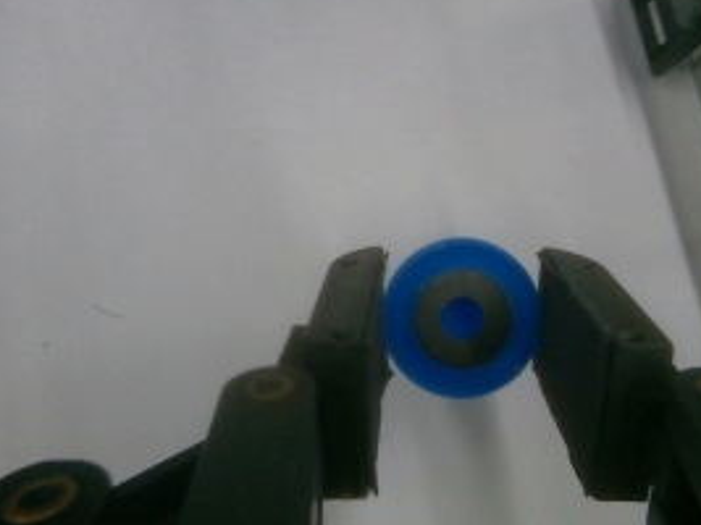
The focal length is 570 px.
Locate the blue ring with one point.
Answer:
[460, 318]

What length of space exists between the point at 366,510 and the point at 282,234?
7.0 centimetres

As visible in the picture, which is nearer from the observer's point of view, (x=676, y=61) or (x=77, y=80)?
(x=676, y=61)

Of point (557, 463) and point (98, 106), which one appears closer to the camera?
point (557, 463)

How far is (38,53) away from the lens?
0.16 m

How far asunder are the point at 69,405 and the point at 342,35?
116 mm

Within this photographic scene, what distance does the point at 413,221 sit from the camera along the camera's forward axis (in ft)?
0.47

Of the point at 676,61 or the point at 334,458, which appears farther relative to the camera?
the point at 676,61

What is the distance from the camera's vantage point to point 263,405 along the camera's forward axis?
65 millimetres

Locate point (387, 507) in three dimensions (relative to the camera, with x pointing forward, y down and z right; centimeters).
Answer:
(13.5, 5.8, 0.9)

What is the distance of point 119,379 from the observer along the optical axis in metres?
0.14

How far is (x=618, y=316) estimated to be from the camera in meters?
0.07

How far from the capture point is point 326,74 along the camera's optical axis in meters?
0.15

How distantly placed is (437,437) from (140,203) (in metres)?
0.09

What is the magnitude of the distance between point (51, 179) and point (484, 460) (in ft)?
0.42

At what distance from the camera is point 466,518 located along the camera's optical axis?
0.13 metres

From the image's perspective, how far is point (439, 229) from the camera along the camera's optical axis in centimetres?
14.3

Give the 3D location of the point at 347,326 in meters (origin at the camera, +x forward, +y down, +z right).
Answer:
(0.073, 0.008, 0.000)
